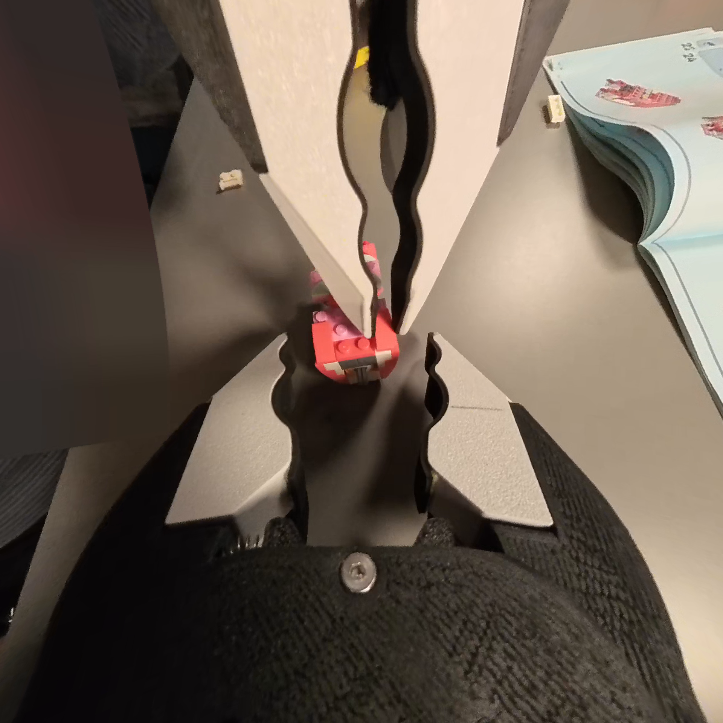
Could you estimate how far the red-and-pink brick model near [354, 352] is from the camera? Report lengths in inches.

4.7 inches

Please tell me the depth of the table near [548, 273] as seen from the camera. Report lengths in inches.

6.7 inches

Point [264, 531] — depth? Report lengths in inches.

2.7 inches

